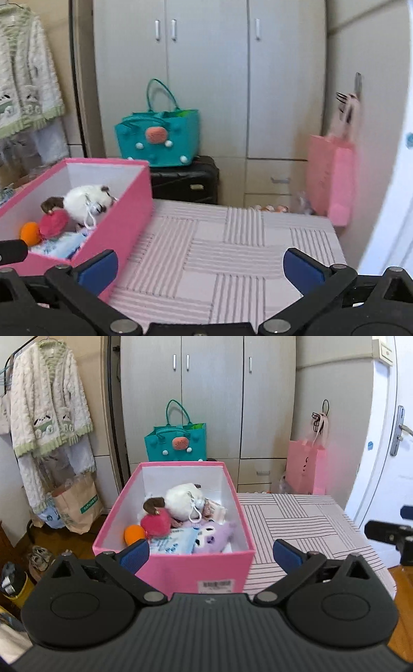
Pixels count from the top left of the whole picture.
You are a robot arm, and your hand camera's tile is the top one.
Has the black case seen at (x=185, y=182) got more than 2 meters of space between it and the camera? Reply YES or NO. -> NO
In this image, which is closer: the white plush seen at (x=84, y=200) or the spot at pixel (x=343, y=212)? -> the white plush seen at (x=84, y=200)
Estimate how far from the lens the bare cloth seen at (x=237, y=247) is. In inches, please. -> 16.6 inches
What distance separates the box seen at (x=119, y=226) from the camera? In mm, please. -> 353 millimeters
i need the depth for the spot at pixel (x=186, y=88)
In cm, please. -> 111.2 centimeters
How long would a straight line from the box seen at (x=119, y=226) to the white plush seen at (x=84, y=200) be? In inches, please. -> 3.6 inches
